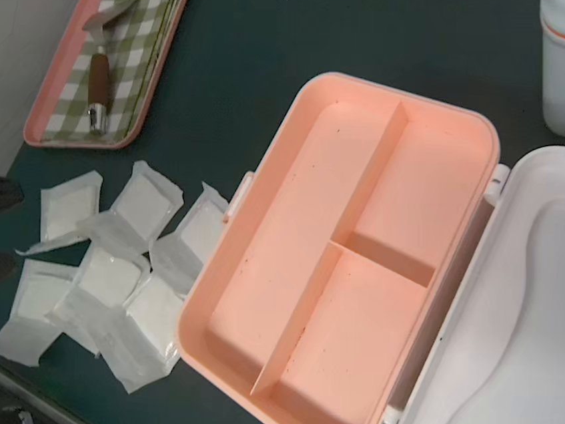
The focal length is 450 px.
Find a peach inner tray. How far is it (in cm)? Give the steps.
Pixel: (315, 289)
Edge pixels: (262, 421), (414, 96)
Span in pixels = sqrt((414 - 262)**2 + (421 - 96)**2) = 359 px
True span ~ 22.2 cm
Distance from the camera = focal length * true span / span in pixels = 450 * 22.2 / 359 = 27.8 cm
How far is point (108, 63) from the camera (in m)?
0.617
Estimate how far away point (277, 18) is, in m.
0.565
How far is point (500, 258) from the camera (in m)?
0.277
